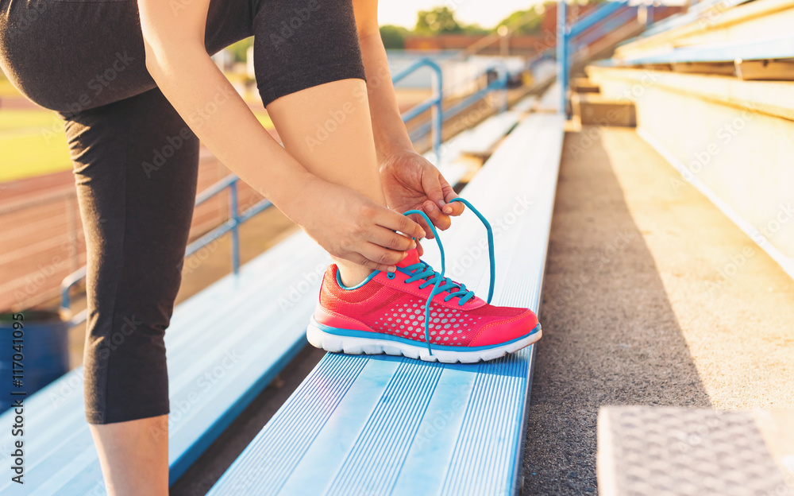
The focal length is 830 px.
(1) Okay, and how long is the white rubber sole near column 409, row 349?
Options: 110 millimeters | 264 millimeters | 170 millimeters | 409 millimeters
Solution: 264 millimeters
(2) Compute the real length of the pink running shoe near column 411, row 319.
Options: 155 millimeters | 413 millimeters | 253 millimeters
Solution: 253 millimeters
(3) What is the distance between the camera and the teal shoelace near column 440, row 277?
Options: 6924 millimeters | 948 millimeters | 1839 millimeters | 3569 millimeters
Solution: 948 millimeters
